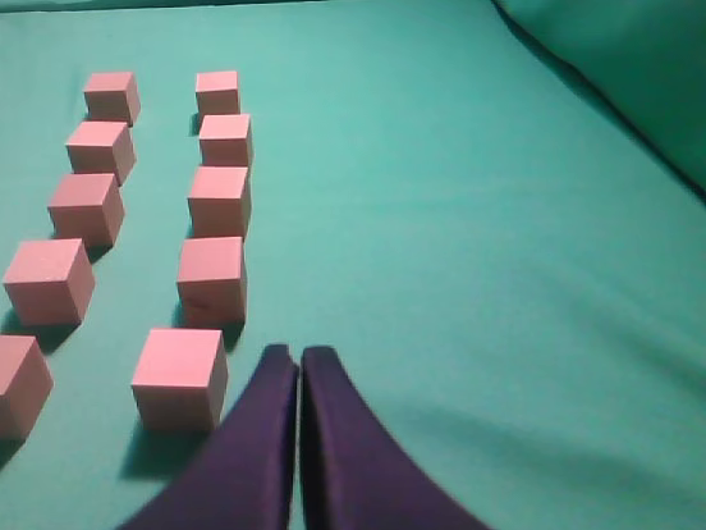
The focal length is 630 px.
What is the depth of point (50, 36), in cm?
59.2
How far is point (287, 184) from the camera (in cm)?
39.3
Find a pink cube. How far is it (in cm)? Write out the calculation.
Location: (182, 373)
Opposite edges: (179, 328), (179, 430)
Size in the image = 430 - 328 = 102 px
True size ~ 4.0 cm
Depth = focal length * true size / size in the image = 630 * 4.0 / 102 = 24.7 cm
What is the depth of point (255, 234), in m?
0.356
